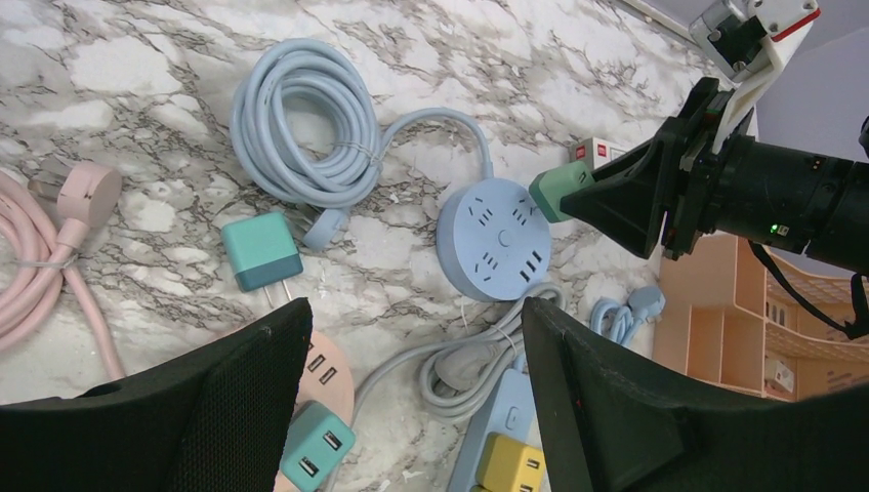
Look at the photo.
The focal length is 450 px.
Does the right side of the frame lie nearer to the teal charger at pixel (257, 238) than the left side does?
no
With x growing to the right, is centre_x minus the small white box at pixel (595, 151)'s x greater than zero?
no
